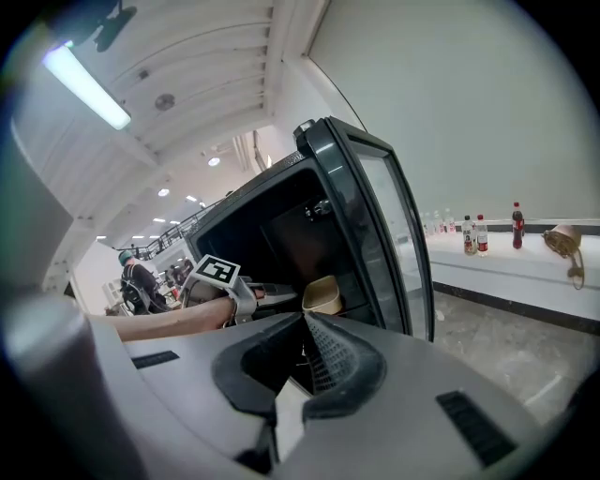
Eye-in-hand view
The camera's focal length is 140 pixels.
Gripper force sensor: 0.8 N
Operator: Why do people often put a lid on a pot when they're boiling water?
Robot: A lid traps heat and steam, so the water boils sooner.
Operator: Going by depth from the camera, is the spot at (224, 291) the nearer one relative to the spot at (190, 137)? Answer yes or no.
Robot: yes
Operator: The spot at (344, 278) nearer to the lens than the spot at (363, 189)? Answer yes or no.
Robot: no
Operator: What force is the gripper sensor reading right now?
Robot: The gripper force sensor reads 0.8 N.
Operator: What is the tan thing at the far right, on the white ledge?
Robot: It looks like a tan woven item with a cord or strap hanging off the ledge.
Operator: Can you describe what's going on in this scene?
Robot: A gripper is pointed at a dark, box-shaped appliance that looks like a microwave, with a light-coloured container near its opening. An arm with a black-and-white square marker near the hand reaches in from the left. Behind it is a bright white room with people in the background and bottles along a ledge on the right.
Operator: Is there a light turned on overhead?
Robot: Yes, a bright light is glowing on the ceiling.
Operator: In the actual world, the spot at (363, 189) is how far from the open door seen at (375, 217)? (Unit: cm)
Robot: 4.1 cm
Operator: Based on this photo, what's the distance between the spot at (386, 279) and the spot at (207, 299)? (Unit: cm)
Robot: 28.9 cm
